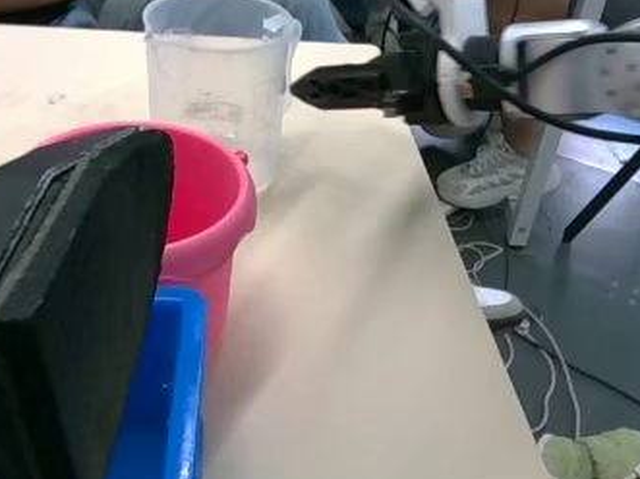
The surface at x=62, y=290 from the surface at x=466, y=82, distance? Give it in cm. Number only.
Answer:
40.0
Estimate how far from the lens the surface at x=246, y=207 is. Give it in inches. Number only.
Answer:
12.5
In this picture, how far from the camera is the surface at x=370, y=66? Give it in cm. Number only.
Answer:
47.3
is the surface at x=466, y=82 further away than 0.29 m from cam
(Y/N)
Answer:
Y
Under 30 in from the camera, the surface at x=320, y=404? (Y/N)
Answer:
Y
